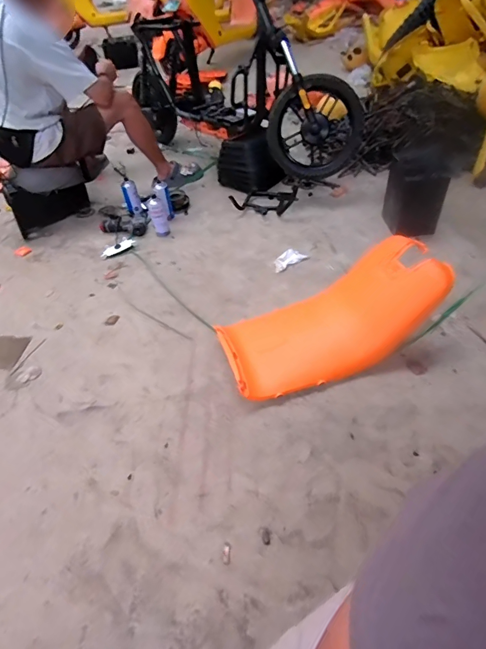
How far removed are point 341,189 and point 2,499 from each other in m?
1.913

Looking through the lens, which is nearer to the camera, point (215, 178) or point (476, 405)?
point (476, 405)

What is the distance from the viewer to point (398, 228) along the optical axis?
170.5 cm

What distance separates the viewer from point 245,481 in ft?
3.072

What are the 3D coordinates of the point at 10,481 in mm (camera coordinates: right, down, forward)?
(-582, 393, 983)

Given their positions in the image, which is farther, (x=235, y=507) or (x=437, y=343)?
(x=437, y=343)

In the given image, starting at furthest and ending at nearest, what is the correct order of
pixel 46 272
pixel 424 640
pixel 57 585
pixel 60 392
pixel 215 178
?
pixel 215 178, pixel 46 272, pixel 60 392, pixel 57 585, pixel 424 640

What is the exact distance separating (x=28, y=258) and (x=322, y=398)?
1.378 meters

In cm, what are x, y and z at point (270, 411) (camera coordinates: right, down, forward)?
(7.5, 23.6, 106.9)

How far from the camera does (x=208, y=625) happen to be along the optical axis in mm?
747

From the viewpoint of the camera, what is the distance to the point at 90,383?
1180mm

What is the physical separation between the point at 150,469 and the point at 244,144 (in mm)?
1595

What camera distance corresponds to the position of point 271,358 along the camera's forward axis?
1.150 meters

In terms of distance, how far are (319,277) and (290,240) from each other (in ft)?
0.887

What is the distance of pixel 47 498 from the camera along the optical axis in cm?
94.6

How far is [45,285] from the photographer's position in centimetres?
151.2

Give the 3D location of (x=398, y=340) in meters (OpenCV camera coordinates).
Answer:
(0.466, 0.049, 1.174)

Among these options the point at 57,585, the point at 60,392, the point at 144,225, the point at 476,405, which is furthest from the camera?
the point at 144,225

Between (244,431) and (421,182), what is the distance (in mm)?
1209

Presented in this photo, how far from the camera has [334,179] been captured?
82.56 inches

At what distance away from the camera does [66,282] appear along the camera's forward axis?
5.071 ft

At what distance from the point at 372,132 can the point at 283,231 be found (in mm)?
1076
